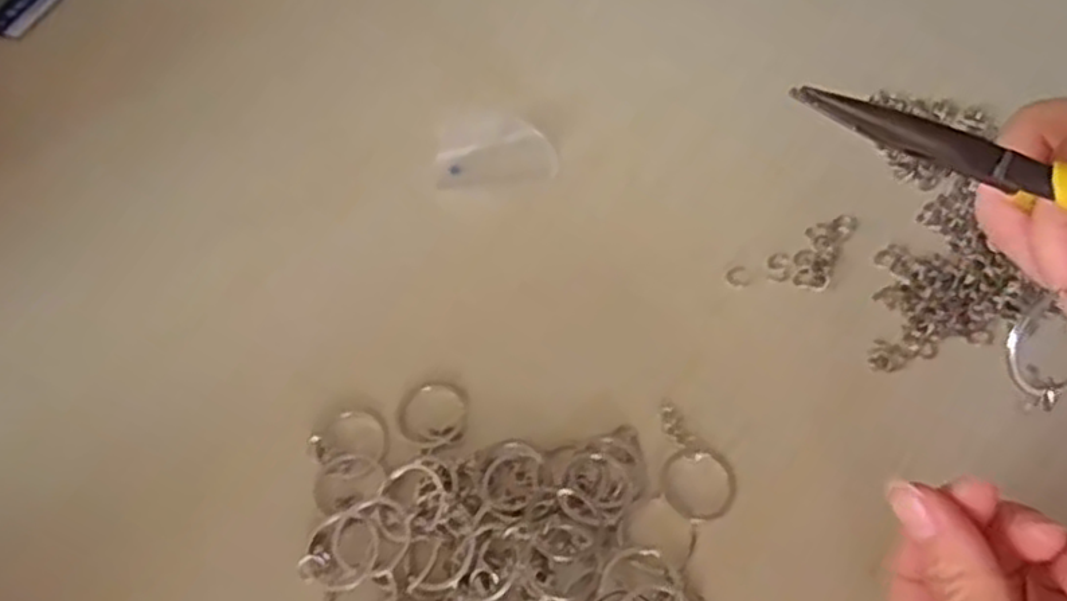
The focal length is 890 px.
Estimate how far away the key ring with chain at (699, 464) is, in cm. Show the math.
Endpoints: (659, 420), (735, 498)
Real size ≈ 3.6 cm
Size in the image = sqrt((735 - 659)^2 + (498 - 420)^2) = 109 px
Depth = focal length * real size / size in the image = 890 * 3.6 / 109 = 29.4 cm
